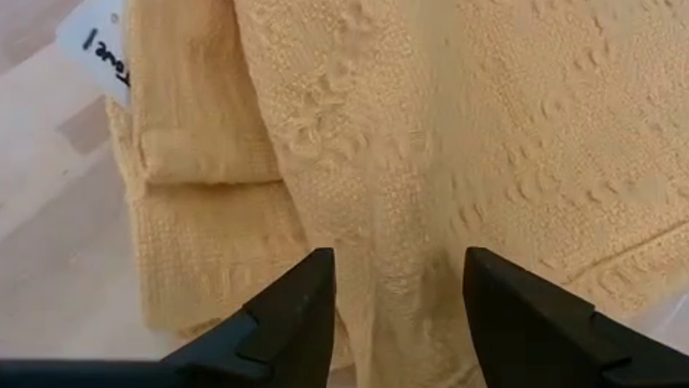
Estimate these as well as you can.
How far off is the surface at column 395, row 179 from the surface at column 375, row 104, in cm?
2.1 centimeters

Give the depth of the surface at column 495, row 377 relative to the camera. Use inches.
3.4 inches

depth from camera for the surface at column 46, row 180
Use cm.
15.2 centimeters

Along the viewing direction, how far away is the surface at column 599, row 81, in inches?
5.7 inches

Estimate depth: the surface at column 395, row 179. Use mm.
108 millimeters

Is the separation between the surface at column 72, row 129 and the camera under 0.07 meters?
no

